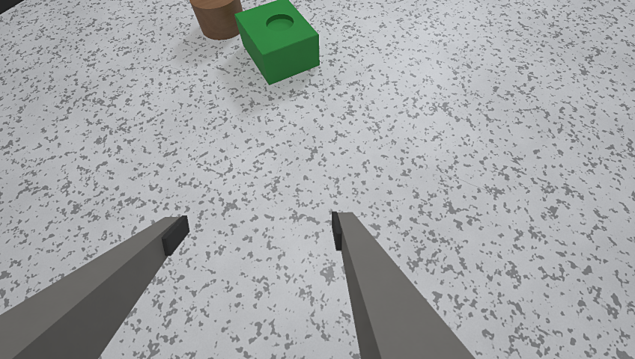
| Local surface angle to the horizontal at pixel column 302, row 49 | 90 deg |
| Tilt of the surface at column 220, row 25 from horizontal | 90 deg |
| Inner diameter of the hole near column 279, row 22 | 2.3 cm |
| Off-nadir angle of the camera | 28 deg |
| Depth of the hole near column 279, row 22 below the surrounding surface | 0.4 cm |
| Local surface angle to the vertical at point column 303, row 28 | 90 deg |
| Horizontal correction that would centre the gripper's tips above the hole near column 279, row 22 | 18.2 cm |
